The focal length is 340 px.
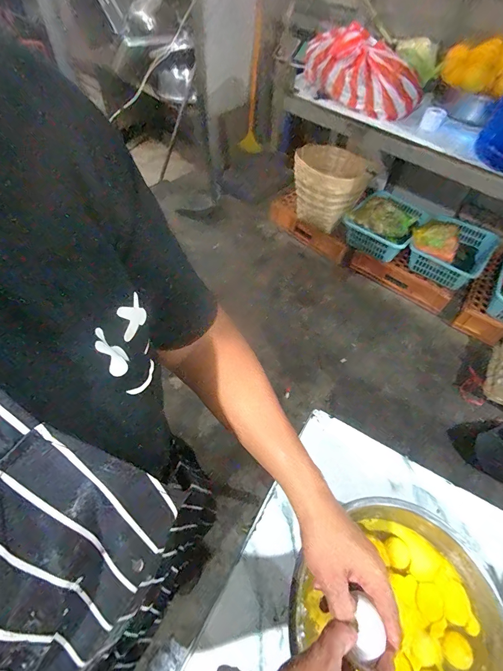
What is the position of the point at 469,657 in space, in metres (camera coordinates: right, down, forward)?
(0.240, 0.354, 0.375)

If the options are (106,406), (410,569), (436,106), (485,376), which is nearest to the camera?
(106,406)

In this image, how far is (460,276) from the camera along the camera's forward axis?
144.8 centimetres

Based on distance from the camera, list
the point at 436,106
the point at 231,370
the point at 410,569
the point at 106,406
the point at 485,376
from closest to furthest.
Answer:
the point at 106,406 < the point at 231,370 < the point at 410,569 < the point at 436,106 < the point at 485,376

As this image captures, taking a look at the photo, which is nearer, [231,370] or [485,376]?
[231,370]

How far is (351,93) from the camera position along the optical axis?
48.14 inches

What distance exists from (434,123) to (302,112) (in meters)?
0.490

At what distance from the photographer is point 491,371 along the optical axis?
4.510 feet

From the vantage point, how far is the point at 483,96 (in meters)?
1.102

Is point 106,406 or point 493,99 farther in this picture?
point 493,99

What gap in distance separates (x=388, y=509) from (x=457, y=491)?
0.439 feet

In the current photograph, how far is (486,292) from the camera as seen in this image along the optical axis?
146.7 cm

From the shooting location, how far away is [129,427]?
206mm

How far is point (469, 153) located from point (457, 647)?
142.7 centimetres

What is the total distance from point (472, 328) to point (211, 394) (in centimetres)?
157.8

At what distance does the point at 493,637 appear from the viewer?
38.0cm

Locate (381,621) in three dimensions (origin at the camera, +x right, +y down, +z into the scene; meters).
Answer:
(0.117, 0.259, 0.308)

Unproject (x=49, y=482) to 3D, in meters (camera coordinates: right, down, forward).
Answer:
(-0.101, 0.074, 0.170)

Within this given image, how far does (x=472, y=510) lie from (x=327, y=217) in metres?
1.331

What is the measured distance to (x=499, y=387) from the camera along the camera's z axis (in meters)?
1.337

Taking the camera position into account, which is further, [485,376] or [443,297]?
[443,297]

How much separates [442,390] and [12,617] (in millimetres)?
1585

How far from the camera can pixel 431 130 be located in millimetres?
1264
